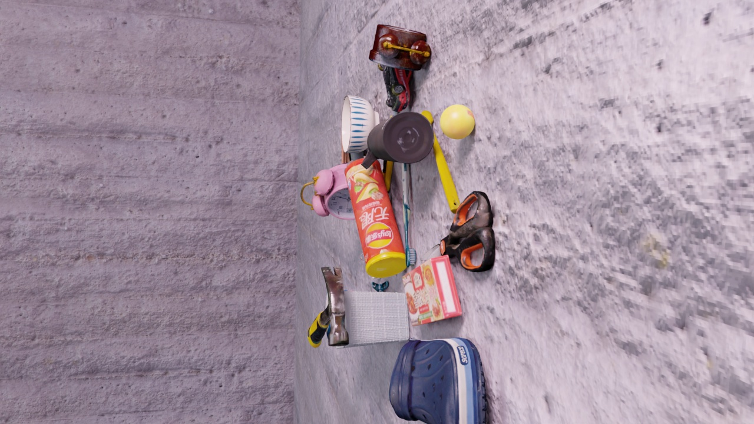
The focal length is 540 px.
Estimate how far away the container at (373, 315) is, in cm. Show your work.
Edges: (345, 318), (409, 319)
Actual size across the view ≈ 10.6 cm
Size in the image = sqrt((409 - 345)^2 + (319 - 318)^2) = 64 px
Depth = focal length * actual size / size in the image = 540 * 10.6 / 64 = 89.4 cm
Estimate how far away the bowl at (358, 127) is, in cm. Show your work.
Edges: (359, 97), (358, 153)
Actual size across the view ≈ 11.4 cm
Size in the image = sqrt((359 - 358)^2 + (153 - 97)^2) = 56 px
Depth = focal length * actual size / size in the image = 540 * 11.4 / 56 = 109.9 cm
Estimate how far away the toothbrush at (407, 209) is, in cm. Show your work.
Edges: (404, 163), (411, 266)
Actual size across the view ≈ 16.5 cm
Size in the image = sqrt((411 - 404)^2 + (266 - 163)^2) = 103 px
Depth = focal length * actual size / size in the image = 540 * 16.5 / 103 = 86.5 cm
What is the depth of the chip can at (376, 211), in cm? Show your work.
Edges: (363, 159), (388, 277)
Actual size across the view ≈ 20.8 cm
Size in the image = sqrt((388 - 363)^2 + (277 - 159)^2) = 121 px
Depth = focal length * actual size / size in the image = 540 * 20.8 / 121 = 92.8 cm
